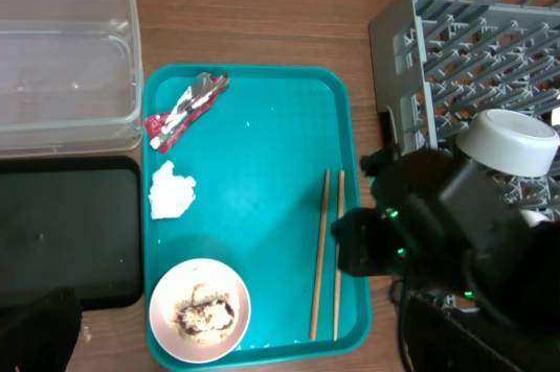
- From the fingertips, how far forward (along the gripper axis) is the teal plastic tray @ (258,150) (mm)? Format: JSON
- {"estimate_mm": 397}
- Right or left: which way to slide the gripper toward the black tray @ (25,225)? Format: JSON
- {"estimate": "left"}
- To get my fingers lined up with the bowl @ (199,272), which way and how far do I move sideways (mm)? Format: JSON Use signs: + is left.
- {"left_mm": 56}
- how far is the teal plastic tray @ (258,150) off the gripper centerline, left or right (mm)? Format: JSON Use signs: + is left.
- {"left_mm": -20}
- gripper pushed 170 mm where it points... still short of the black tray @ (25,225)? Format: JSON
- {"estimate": true}
